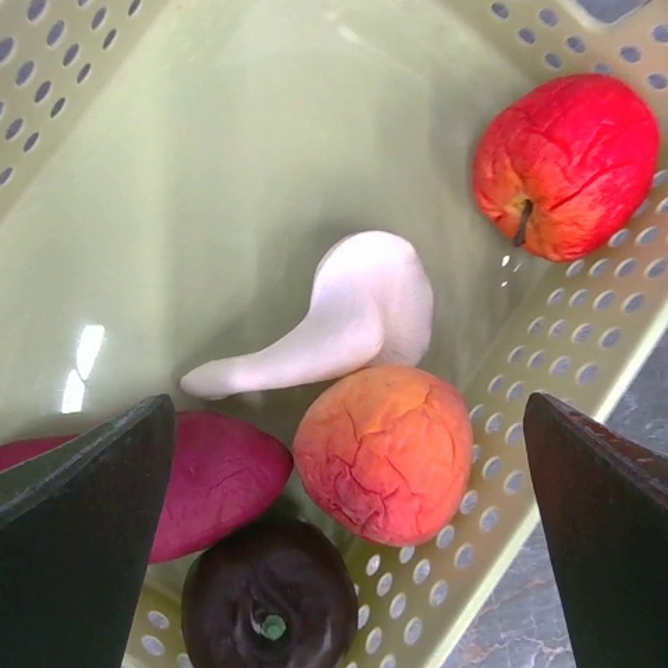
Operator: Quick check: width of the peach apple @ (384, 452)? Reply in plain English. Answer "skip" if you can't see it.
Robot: The peach apple @ (384, 452): about 6.1 cm.
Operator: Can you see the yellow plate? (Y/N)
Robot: N
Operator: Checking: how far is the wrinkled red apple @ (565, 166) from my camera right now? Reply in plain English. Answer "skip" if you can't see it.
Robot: Maybe 20.1 cm.
